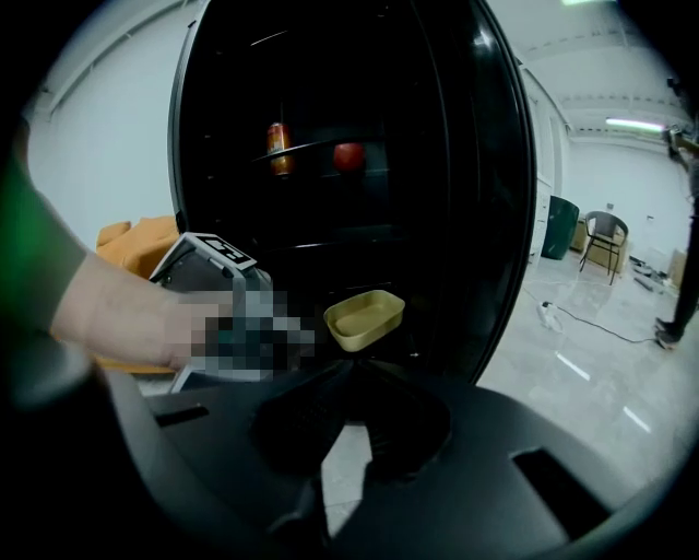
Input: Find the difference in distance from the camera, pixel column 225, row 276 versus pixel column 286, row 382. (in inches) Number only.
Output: 2
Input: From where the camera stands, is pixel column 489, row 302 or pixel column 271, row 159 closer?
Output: pixel column 489, row 302
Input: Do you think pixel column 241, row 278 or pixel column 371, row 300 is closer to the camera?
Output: pixel column 241, row 278
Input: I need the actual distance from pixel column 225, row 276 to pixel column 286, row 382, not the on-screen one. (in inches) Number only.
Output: 4
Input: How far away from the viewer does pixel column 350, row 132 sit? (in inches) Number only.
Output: 13
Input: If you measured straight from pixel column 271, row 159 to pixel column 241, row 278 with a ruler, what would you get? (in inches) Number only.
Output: 8
